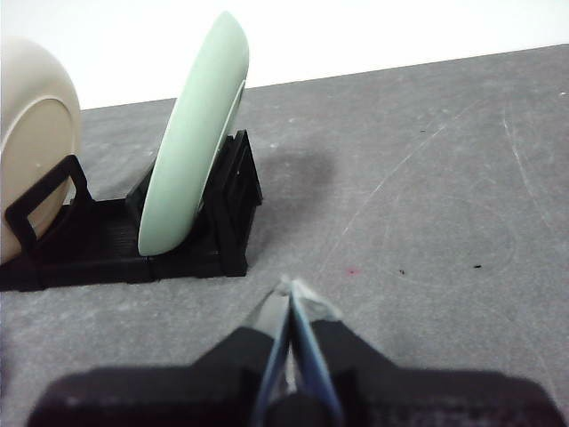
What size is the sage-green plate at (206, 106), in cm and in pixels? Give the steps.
Actual span ≈ 17.1 cm
Edge pixels: (150, 254), (237, 23)
Span in pixels = √((237 − 150)² + (254 − 23)²) = 247 px
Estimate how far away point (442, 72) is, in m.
0.651
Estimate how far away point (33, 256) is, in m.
0.340
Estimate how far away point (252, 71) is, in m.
0.744
